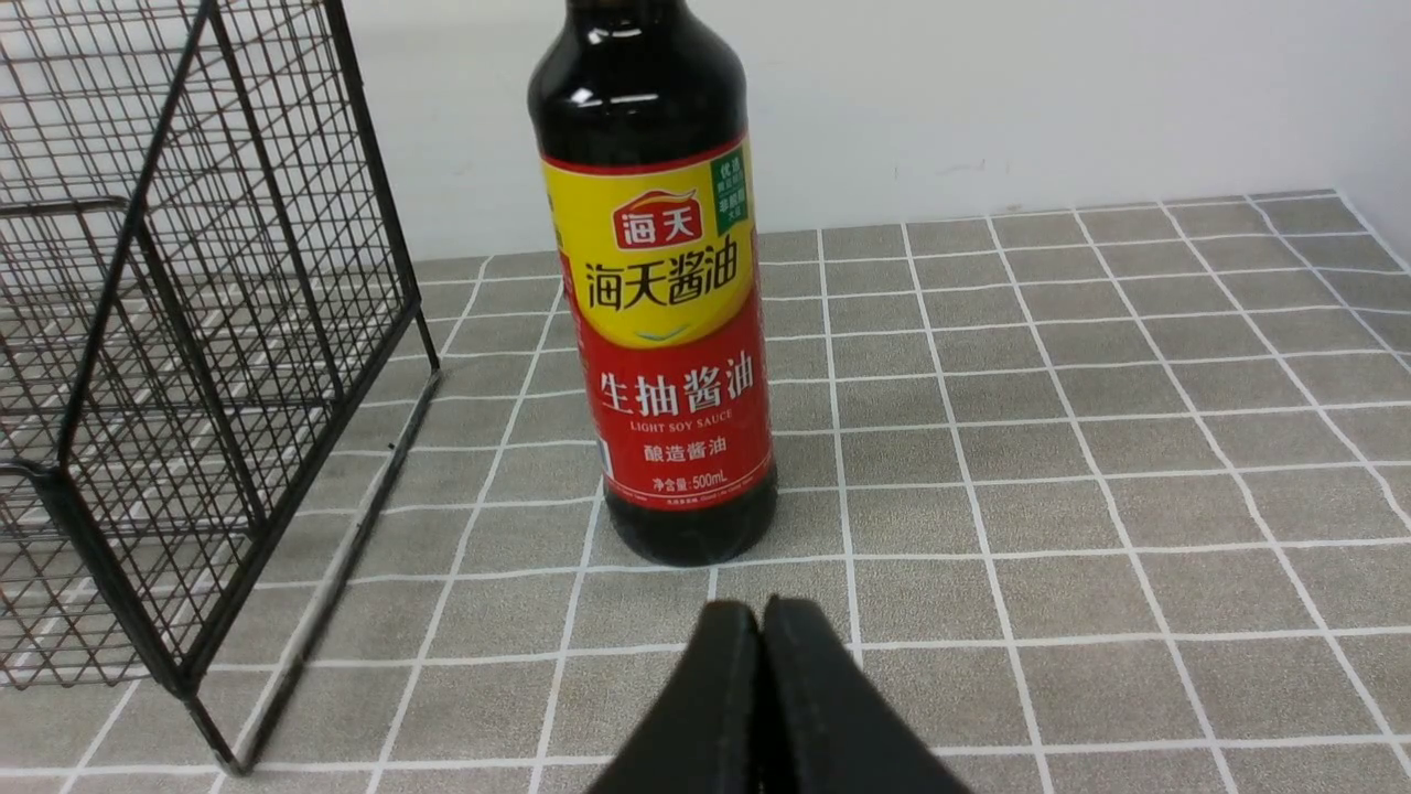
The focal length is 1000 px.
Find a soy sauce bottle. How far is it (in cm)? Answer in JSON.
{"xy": [639, 75], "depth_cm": 25.7}
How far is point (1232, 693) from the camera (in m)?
0.316
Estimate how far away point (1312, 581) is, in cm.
35.1
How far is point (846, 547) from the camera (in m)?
0.385
